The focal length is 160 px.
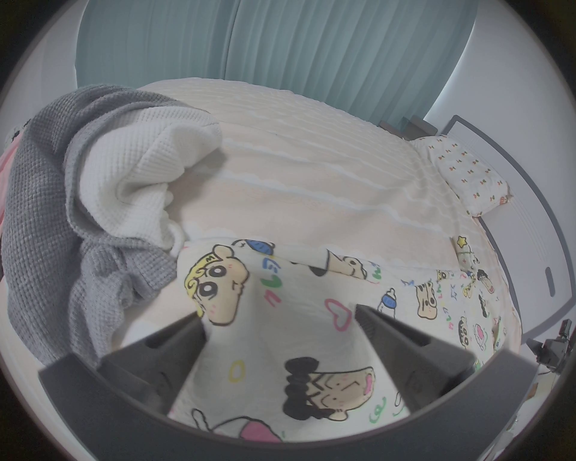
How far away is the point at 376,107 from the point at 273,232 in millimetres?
1538

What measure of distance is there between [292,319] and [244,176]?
0.140m

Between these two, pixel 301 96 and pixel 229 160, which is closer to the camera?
pixel 229 160

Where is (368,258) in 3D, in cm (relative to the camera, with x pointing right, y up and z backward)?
(7.3, -2.6, -13.0)

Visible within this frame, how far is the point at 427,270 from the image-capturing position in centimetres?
13.9

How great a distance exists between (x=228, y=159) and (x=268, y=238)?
116 millimetres

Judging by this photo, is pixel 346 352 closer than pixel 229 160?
Yes

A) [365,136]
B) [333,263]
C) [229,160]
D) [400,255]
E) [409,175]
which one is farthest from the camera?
[365,136]

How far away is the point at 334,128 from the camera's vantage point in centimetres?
38.8

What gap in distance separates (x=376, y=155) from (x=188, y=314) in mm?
460

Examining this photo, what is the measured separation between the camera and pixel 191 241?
9.7 centimetres

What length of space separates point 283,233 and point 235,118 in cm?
27.0

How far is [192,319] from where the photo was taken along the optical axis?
0.217ft

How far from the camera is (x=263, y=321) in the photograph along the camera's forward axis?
2.93 inches

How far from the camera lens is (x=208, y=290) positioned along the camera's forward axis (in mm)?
74

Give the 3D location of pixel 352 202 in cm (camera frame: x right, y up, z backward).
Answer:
(7.8, 3.3, -17.7)

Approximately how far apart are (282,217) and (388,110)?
1618 millimetres

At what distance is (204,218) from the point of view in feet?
0.375

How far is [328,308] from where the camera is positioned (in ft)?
0.283

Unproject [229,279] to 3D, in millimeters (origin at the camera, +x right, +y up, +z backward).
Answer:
(-31, -27, -81)

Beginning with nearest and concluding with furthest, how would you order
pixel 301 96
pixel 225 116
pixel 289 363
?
pixel 289 363, pixel 225 116, pixel 301 96

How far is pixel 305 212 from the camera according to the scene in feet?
0.481

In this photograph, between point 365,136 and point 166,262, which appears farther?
point 365,136
